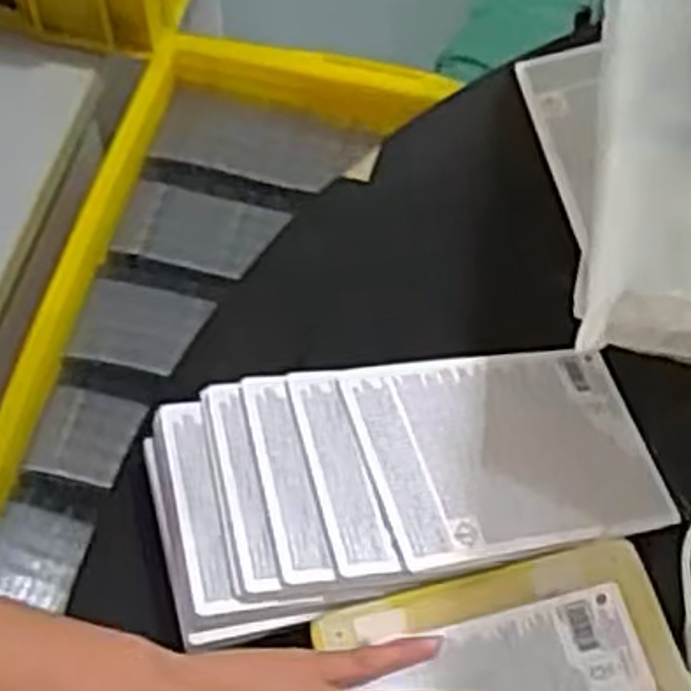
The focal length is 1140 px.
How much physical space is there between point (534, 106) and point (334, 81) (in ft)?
1.10

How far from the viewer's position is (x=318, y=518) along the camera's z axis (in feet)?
1.81

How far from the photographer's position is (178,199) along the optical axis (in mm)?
987

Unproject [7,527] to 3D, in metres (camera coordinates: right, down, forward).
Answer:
(-0.245, 0.132, 0.824)

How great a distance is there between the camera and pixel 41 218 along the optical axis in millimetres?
950

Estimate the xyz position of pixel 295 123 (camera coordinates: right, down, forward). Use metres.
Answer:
(-0.045, -0.201, 1.047)

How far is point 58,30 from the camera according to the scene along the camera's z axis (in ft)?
3.37

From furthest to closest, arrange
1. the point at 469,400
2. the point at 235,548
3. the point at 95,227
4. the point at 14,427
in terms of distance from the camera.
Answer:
1. the point at 95,227
2. the point at 14,427
3. the point at 469,400
4. the point at 235,548

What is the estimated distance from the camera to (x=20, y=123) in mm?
978

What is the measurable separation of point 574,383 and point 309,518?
18.6 cm

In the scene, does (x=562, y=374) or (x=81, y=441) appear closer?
(x=562, y=374)

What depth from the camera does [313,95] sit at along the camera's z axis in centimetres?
103.5

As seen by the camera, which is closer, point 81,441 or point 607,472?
point 607,472

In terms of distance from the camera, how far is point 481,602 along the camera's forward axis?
0.55 m

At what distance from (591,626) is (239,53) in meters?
0.66

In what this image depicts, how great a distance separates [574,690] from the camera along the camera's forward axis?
20.78 inches

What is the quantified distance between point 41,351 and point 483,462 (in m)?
0.44

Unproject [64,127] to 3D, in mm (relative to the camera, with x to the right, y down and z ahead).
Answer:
(-242, -187, 992)

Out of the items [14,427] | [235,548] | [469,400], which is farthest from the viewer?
[14,427]

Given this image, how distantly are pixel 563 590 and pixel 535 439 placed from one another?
89 millimetres

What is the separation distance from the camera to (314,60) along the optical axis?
1017 millimetres

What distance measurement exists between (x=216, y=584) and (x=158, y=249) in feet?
1.56

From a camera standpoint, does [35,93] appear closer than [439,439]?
No
